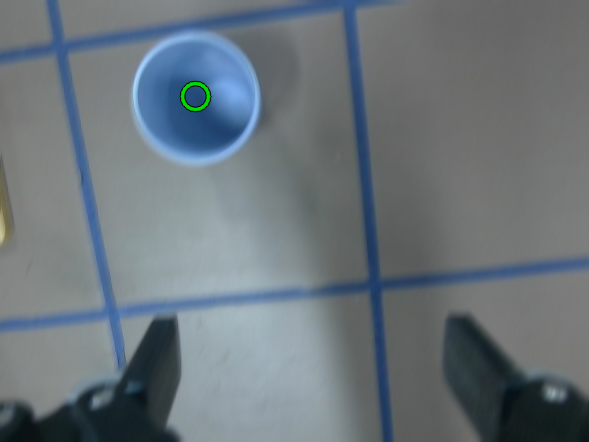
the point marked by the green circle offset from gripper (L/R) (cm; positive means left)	8.6
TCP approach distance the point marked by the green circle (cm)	25.3
